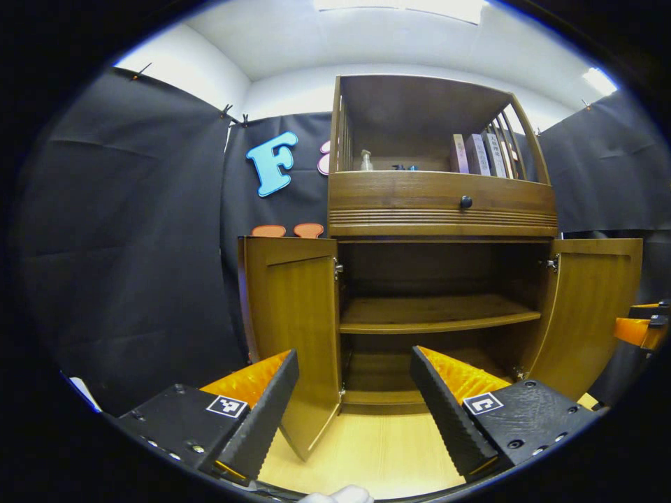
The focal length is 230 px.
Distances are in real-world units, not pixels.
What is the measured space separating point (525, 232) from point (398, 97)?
0.599m

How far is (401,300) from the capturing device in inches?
26.61

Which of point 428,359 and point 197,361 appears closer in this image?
point 428,359

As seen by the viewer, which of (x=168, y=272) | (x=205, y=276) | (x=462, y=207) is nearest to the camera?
(x=462, y=207)

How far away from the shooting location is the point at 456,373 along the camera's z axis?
0.092 meters

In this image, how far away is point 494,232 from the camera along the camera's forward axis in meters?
0.383

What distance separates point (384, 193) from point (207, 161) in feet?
2.776

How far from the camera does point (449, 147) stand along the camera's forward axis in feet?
2.467

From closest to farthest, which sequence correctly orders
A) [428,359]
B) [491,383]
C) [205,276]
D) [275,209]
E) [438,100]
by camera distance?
[491,383]
[428,359]
[438,100]
[205,276]
[275,209]

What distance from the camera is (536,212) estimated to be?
357 millimetres

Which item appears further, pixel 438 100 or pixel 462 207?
pixel 438 100

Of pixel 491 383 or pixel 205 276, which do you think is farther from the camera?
pixel 205 276

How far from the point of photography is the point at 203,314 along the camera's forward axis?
790 millimetres

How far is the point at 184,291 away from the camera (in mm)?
727

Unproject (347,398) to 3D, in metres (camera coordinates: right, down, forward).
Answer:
(0.022, 0.449, 0.480)

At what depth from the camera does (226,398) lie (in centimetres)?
7.0

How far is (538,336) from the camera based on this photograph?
361mm

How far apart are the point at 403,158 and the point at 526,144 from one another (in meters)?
0.885

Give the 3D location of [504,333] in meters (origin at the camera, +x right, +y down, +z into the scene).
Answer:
(0.580, 0.327, 0.565)

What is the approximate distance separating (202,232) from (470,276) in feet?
3.617

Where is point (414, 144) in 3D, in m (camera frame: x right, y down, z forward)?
(0.311, -0.500, 0.780)

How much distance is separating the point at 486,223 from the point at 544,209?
0.193 metres

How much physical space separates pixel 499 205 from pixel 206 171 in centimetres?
106.7
